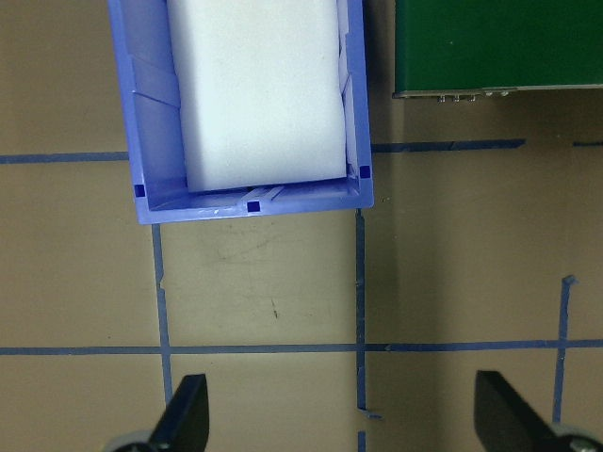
### Tell me how far it is between the spot at [580, 298] and the spot at [419, 86]. Measure in inches. Round it. Don't use digits.
thirteen inches

### What's the range from the camera to the spot at [380, 27]? Measure in inches. Round it. Don't use digits.
eighteen inches

### Which is the more faraway one, the spot at [419, 86] or the spot at [60, 72]?
the spot at [60, 72]

### Depth to the spot at [334, 162], please. Measure in inches. Round it. Don't use digits.
eighteen inches

### Report the depth difference of the spot at [237, 65] with respect to the spot at [203, 411]. Measure in inches. Round it. Don't use digits.
twelve inches

### Looking at this photo, what's the depth of the spot at [580, 298]? Measure in inches. Round it. Don't use digits.
twenty inches

